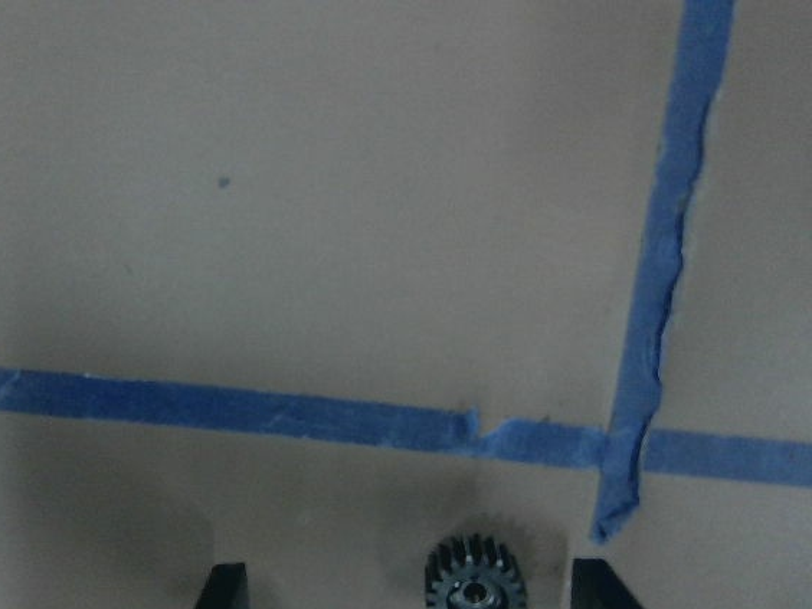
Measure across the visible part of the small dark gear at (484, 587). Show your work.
Real size ≈ 2.1 cm
Edge pixels: (427, 592), (523, 585)
Apparent size = √((523 - 427)² + (592 - 585)²) = 96 px
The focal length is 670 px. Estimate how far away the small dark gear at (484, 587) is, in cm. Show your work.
Depth = focal length · real size / apparent size = 670 · 2.1 / 96 = 14.7 cm
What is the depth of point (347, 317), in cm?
14.5
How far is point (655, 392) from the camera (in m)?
0.145
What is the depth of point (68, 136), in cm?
14.0
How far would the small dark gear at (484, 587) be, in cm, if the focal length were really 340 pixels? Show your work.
Depth = focal length · real size / apparent size = 340 · 2.1 / 96 = 7.4 cm
